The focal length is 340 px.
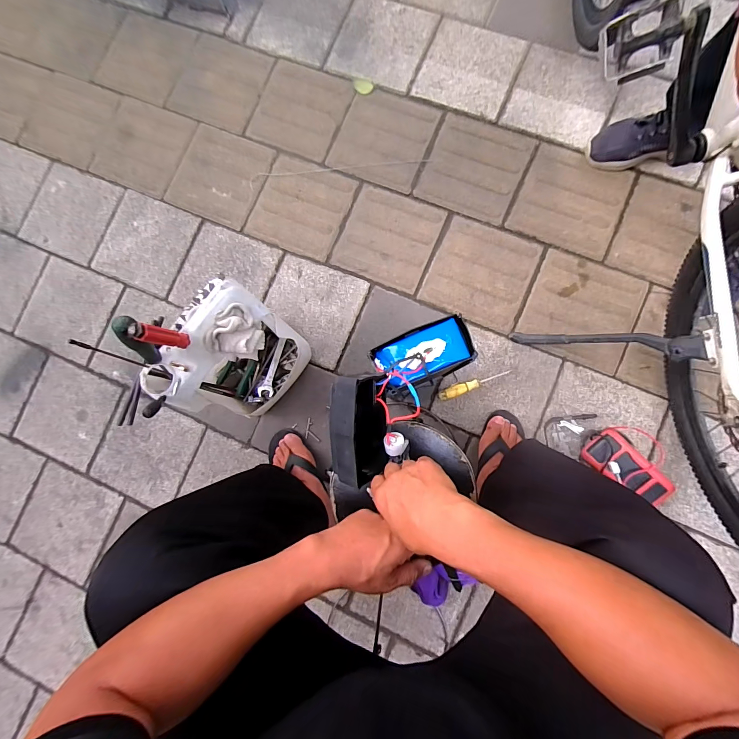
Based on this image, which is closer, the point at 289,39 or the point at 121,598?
the point at 121,598

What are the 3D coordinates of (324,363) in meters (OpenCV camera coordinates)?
(-0.114, -0.015, 0.855)

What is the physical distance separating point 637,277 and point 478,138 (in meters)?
0.520

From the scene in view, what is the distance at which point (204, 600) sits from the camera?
1.139 ft

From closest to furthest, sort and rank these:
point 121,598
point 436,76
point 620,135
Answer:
1. point 121,598
2. point 620,135
3. point 436,76

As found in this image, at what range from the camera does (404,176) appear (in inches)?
34.90

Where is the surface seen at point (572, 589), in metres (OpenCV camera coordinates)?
(0.174, 0.188, 0.292)

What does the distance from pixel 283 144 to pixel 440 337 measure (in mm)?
773

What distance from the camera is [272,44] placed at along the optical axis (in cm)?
94.5

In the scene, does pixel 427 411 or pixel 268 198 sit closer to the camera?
pixel 427 411

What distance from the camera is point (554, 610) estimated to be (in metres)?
0.293

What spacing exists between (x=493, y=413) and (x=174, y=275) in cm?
90.4

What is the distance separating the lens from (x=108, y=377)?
2.889ft

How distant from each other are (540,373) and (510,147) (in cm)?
57.6

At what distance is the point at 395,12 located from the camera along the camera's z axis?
919 mm

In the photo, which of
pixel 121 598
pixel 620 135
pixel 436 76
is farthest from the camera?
pixel 436 76

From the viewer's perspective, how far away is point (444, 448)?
0.548 metres

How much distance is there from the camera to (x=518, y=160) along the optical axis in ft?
2.819

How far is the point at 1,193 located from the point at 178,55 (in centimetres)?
65.6

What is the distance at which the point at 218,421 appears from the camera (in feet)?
2.892

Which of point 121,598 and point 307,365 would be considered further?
point 307,365

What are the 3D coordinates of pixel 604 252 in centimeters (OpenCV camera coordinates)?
(56.7, -28.2, 82.3)

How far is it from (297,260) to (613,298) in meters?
0.788
